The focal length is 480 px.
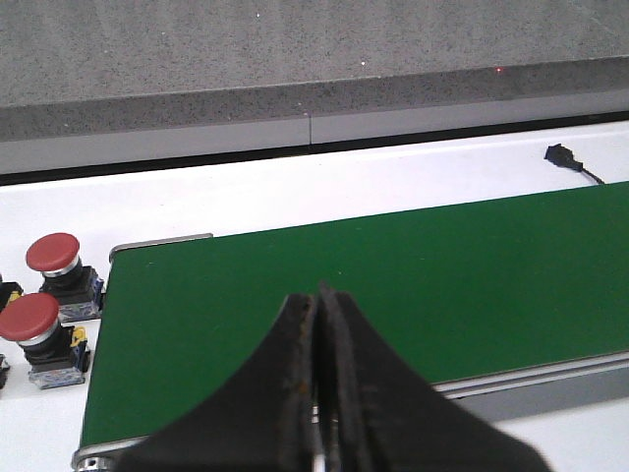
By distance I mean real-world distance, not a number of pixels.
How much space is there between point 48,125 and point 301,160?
0.880 ft

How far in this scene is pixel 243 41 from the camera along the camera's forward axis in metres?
0.580

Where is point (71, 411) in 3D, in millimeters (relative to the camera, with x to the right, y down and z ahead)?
(-177, 143, 352)

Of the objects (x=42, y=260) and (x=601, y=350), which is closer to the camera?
(x=601, y=350)

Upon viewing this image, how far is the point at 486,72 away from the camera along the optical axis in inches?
20.79

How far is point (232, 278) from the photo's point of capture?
35.4 centimetres

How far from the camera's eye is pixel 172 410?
283 mm

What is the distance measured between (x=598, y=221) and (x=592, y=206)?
0.060ft

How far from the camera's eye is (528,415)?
344 mm

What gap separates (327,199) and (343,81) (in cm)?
12.6

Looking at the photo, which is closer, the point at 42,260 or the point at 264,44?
the point at 42,260

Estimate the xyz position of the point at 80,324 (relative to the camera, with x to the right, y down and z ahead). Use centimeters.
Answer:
(-19.8, 9.2, 40.8)

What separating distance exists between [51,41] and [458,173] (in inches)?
20.02

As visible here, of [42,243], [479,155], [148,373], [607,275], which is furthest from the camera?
[479,155]

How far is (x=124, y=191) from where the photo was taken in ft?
1.742

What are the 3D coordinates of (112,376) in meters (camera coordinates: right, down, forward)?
(-0.125, 0.100, 0.300)

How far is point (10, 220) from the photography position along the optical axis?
0.500m

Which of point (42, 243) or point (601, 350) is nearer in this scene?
point (601, 350)

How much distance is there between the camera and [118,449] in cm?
26.8

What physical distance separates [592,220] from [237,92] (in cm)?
34.9

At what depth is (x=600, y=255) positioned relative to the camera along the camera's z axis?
36.1 cm

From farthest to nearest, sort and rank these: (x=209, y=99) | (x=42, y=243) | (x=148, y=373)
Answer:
(x=209, y=99), (x=42, y=243), (x=148, y=373)

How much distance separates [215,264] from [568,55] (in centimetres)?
45.2
